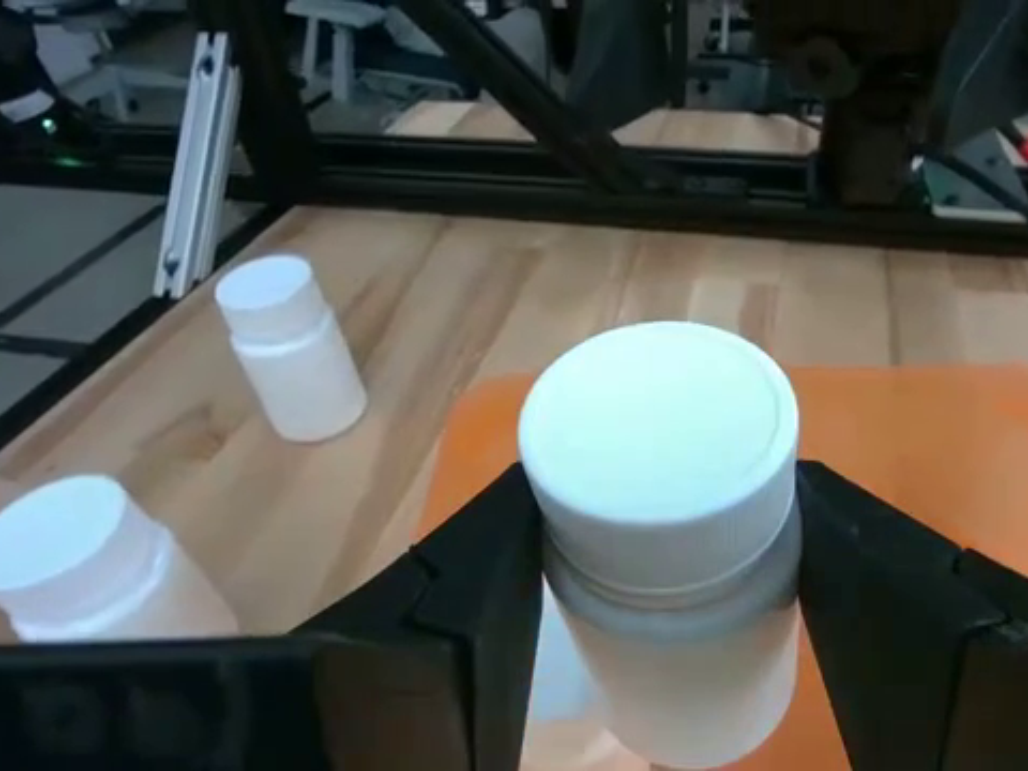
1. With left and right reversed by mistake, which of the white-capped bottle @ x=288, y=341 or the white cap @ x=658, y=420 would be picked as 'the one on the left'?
the white cap
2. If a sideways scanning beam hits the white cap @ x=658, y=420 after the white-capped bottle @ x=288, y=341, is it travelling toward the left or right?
right
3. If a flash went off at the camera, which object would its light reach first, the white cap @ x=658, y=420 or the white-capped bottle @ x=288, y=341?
the white cap
